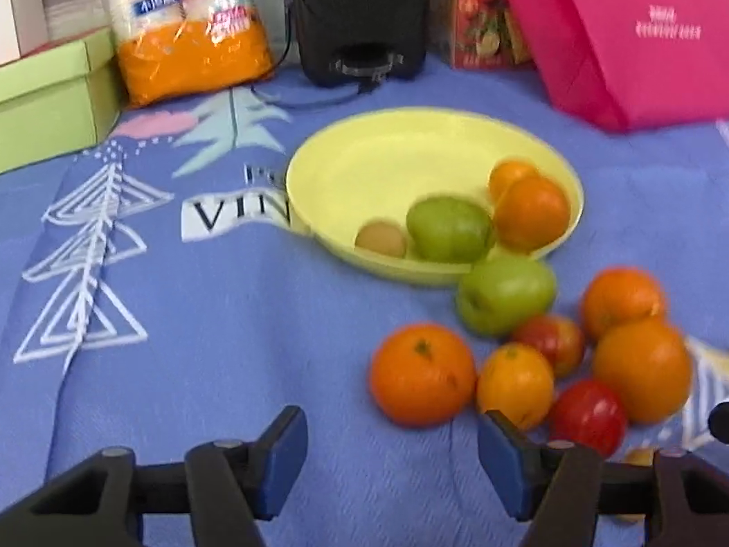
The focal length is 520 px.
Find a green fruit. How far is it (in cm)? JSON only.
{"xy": [500, 292], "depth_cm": 21.8}
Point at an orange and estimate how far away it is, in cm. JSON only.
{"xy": [424, 370], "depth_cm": 18.4}
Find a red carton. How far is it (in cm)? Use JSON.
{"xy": [477, 33], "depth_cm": 46.4}
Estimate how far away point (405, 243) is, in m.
0.26
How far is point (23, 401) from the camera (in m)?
0.19
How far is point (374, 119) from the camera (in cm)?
36.4
